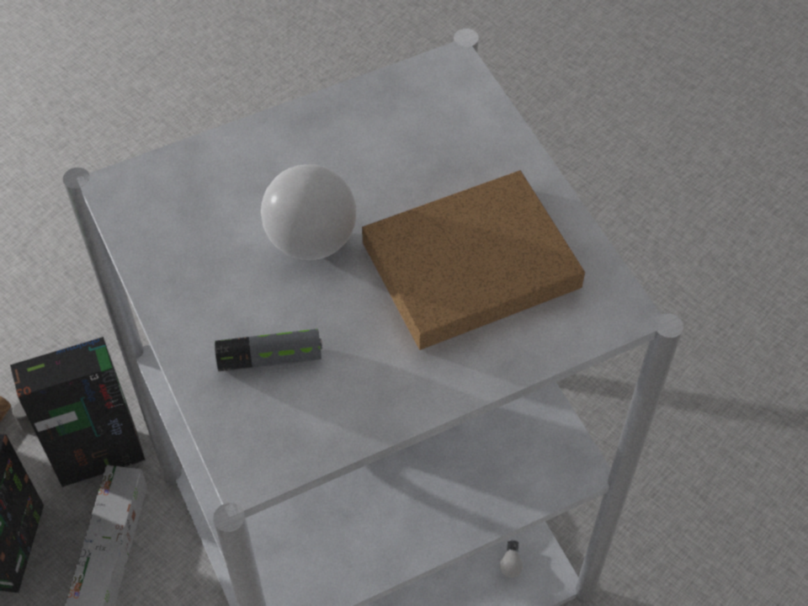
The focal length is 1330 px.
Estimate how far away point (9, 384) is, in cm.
148.1
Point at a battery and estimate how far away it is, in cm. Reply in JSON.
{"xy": [268, 349], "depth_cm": 88.8}
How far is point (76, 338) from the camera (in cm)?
151.3
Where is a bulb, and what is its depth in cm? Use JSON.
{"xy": [512, 560], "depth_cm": 133.3}
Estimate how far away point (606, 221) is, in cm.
160.4
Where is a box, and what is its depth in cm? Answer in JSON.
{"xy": [78, 411], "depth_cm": 130.4}
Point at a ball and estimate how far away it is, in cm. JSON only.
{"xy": [308, 212], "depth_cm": 90.0}
